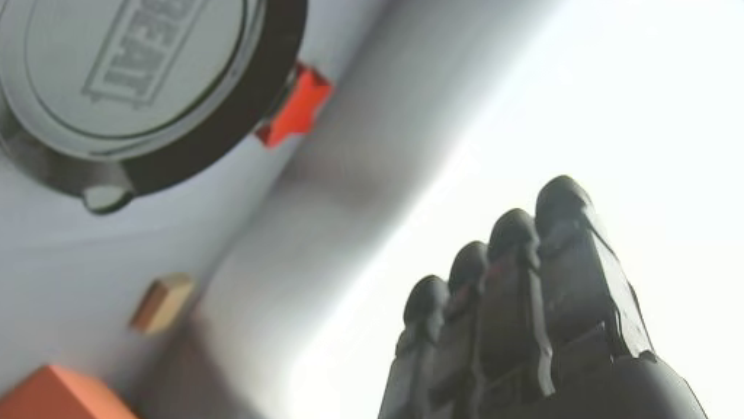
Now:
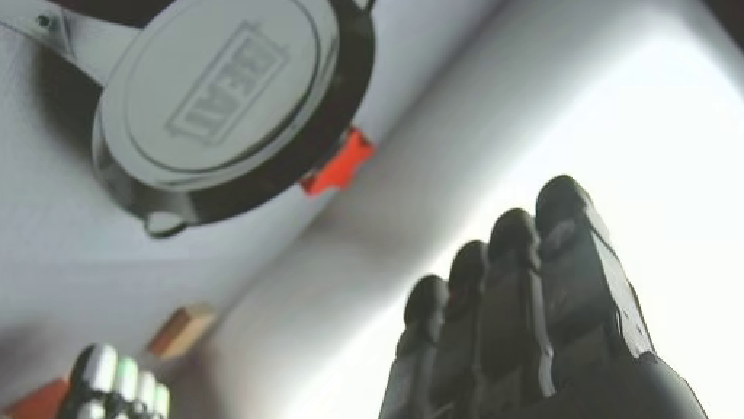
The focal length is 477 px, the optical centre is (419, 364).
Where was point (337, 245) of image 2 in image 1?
[311, 197]
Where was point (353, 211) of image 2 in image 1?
[323, 159]
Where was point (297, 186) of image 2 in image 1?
[251, 139]
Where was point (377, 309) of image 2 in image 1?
[363, 262]
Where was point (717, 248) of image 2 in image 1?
[719, 165]
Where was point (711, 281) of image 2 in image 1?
[714, 203]
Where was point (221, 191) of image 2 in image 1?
[165, 154]
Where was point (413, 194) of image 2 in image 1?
[384, 133]
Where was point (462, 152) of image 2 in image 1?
[433, 80]
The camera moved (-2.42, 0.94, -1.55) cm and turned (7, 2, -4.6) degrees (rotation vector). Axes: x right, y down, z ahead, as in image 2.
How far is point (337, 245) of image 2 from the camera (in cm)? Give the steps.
Same point in image 1: (311, 197)
Lens distortion: small
With the camera's turn undone = (311, 197) rotated by (-7, -2, 4.6) degrees = (309, 251)
Shift in x = 309 - 337 = -28 px
Pixels from centre = 309 - 419 = -110 px
Depth = (focal length * move right - pixels from centre * move ahead) / shift = (477 * (-2.42) - (-110) * (-1.55)) / (-28) = (-1154.34 - 170.5) / (-28) = -1324.84 / (-28) = 47.3 cm
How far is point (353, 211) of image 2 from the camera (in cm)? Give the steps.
Same point in image 1: (323, 159)
Lens distortion: small
With the camera's turn undone = (323, 159) rotated by (-7, -2, 4.6) degrees = (324, 216)
Shift in x = 324 - 353 = -29 px
Pixels from centre = 324 - 419 = -95 px
Depth = (focal length * move right - pixels from centre * move ahead) / shift = (477 * (-2.42) - (-95) * (-1.55)) / (-29) = (-1154.34 - 147.25) / (-29) = -1301.59 / (-29) = 44.9 cm
